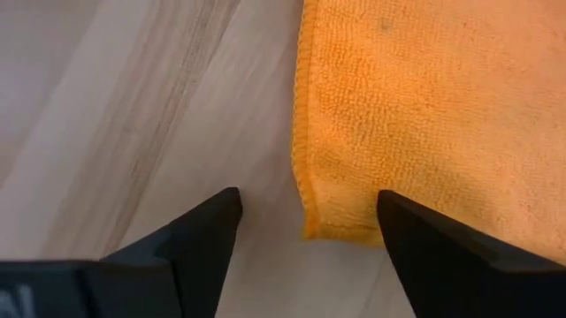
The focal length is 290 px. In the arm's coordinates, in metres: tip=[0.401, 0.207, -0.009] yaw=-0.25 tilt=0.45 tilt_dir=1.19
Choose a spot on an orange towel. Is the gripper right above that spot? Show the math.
Orange towel: at (431, 87)
Spot straight below the gripper: (310, 209)
Error right in the picture ≈ 0.048 m
Error up in the picture ≈ 0.048 m
Picture right, in the arm's axes = (cos(yaw), sin(yaw)) = (cos(-0.25), sin(-0.25)) = (0.969, -0.247)
Picture up, in the arm's axes = (-sin(yaw), cos(yaw)) = (0.247, 0.969)
Move = error right * picture right + error up * picture up = 0.048 * (0.969, -0.247) + 0.048 * (0.247, 0.969) = (0.058, 0.035) m
New position = tip + move = (0.401, 0.207) + (0.058, 0.035) = (0.459, 0.242) m
Length of the move = sqrt(0.058^2 + 0.035^2) = 0.068 m
Lined up (within 0.02 m)? 0.068 >= 0.02, so no
